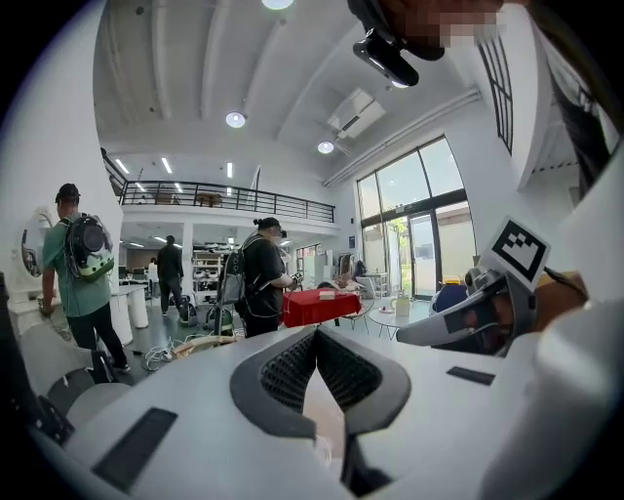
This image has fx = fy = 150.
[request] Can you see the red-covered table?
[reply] yes
